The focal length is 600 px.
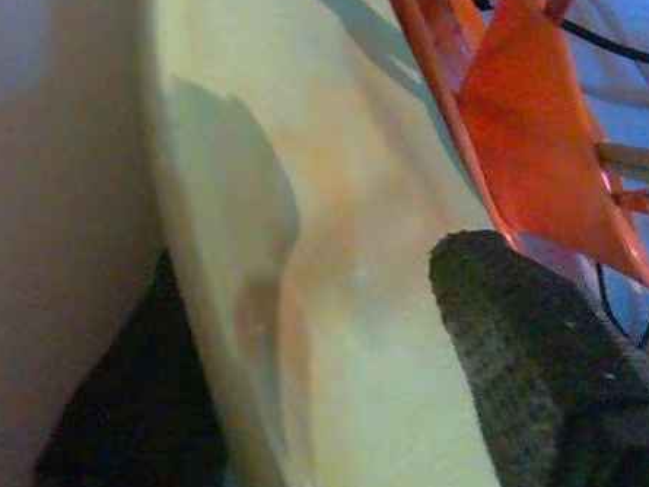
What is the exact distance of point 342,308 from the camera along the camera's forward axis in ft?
0.43

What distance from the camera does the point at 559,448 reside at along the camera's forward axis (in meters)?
0.07

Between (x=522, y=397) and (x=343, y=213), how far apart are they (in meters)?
0.08

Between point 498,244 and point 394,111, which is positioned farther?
point 394,111

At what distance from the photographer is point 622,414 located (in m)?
0.06

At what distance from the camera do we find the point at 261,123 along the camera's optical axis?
0.405 ft

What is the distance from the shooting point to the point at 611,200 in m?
0.28

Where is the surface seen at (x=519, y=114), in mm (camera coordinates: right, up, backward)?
(92, 61, -281)

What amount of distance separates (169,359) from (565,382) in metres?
0.04

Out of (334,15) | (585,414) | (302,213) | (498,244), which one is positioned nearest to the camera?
(585,414)

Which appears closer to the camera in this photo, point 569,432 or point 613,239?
point 569,432

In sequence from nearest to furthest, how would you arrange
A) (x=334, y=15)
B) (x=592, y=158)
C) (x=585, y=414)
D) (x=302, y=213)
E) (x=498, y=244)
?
1. (x=585, y=414)
2. (x=498, y=244)
3. (x=302, y=213)
4. (x=334, y=15)
5. (x=592, y=158)

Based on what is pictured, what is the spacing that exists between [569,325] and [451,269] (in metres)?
0.03

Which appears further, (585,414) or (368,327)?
(368,327)

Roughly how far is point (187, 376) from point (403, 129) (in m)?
0.18

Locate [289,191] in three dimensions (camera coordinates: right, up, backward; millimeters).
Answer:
(-8, 11, -126)

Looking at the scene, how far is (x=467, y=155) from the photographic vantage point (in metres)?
0.28

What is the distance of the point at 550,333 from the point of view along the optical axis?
0.07 metres

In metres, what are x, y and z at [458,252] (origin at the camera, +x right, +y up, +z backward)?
(0.021, -0.002, -0.095)

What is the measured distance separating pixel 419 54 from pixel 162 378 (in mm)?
245

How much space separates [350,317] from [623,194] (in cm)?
18.2

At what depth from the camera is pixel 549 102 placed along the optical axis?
0.27 m

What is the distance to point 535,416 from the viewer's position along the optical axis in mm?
69
